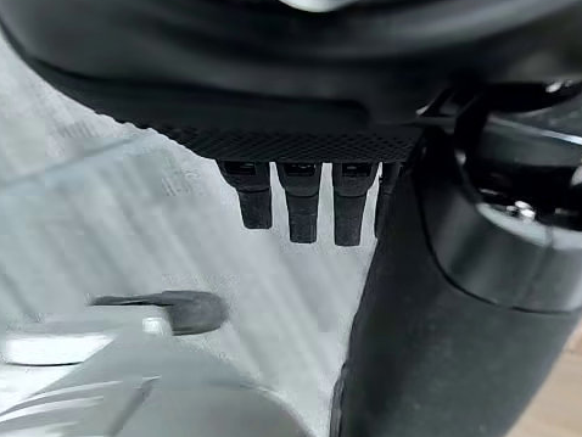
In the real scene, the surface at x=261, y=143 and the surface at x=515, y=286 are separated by 60 millimeters, point to point.
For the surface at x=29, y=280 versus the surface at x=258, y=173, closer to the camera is the surface at x=258, y=173.
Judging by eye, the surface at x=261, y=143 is 86 millimeters from the camera.
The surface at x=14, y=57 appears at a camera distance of 526 millimeters.
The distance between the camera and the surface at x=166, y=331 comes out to 272 millimeters.
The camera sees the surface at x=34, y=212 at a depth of 526 millimeters.
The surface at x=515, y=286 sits 47 millimeters from the camera.
